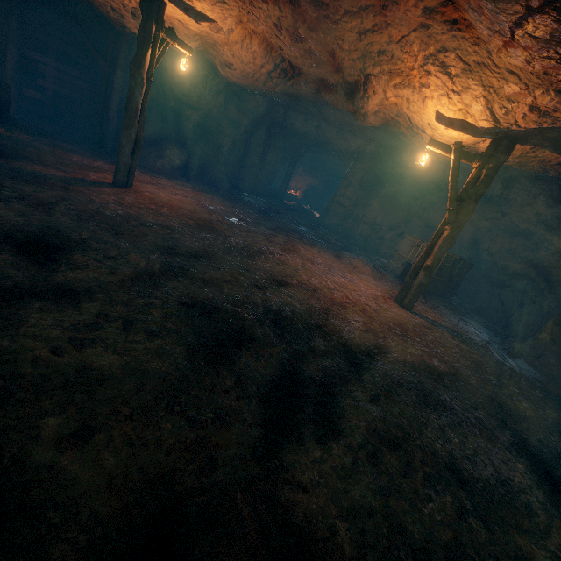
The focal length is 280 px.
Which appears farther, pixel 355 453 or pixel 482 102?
pixel 482 102

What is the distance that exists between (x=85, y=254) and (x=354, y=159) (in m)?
15.0

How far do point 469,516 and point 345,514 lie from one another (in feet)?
4.37

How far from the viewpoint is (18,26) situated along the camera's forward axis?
33.2 feet

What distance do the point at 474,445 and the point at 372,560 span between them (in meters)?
2.27

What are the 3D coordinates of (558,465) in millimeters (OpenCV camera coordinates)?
(3920, 2611, 3951)

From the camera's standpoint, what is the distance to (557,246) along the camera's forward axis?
31.7 ft

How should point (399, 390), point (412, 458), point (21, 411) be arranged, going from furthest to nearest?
point (399, 390) → point (412, 458) → point (21, 411)

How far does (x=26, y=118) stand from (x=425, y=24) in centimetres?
1388

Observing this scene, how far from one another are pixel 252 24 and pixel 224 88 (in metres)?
5.99

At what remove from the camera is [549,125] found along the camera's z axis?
5.48m

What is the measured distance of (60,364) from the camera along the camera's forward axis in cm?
236

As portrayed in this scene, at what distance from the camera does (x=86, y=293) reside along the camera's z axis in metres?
3.37

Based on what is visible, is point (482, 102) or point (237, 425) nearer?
point (237, 425)

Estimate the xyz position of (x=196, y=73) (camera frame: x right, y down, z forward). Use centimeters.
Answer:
(-356, -882, 1193)

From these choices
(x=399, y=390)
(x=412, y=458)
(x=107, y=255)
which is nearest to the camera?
(x=412, y=458)

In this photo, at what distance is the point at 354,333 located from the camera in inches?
209

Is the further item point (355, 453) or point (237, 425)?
point (355, 453)

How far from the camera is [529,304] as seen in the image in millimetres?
10148

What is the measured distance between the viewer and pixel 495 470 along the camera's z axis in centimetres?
322

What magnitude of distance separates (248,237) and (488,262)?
10.9 meters

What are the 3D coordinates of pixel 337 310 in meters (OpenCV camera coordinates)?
(1.21, 0.65, 6.02)

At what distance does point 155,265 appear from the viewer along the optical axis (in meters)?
4.65
